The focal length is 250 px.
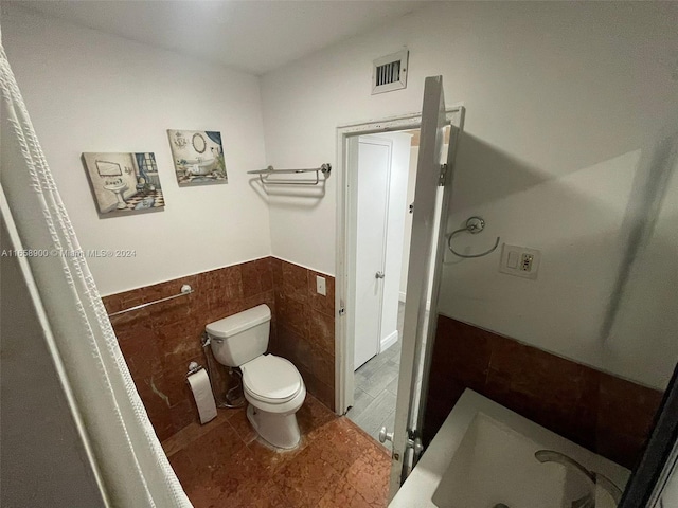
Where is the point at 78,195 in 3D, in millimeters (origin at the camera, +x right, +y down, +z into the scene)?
(-1223, -276, 1178)

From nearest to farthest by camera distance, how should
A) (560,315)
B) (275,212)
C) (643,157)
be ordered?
(643,157)
(560,315)
(275,212)

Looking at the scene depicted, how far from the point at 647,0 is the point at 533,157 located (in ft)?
1.34

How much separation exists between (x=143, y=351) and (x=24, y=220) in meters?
1.52

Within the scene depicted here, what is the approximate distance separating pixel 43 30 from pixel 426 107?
1561mm

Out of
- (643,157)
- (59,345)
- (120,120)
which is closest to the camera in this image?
(59,345)

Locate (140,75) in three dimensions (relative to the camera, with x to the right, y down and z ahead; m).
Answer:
(-0.99, -0.89, 1.25)

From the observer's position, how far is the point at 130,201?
1.30 metres

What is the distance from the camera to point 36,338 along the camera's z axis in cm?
27

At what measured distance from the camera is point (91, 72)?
3.70 feet

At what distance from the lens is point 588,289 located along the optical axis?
85 cm

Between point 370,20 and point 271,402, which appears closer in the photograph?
point 370,20

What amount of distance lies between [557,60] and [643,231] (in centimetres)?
58

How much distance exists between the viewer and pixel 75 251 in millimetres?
366

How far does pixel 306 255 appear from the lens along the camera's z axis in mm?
1715

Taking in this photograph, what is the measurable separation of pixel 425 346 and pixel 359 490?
0.96 metres

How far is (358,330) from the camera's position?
209 cm

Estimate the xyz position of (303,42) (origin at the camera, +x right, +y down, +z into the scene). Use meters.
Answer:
(-0.17, -1.04, 1.23)

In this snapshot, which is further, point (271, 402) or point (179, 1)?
point (271, 402)

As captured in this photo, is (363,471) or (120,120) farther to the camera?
(363,471)

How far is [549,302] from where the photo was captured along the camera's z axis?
3.04 feet

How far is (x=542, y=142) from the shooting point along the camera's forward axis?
844 millimetres

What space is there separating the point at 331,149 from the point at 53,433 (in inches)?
55.1
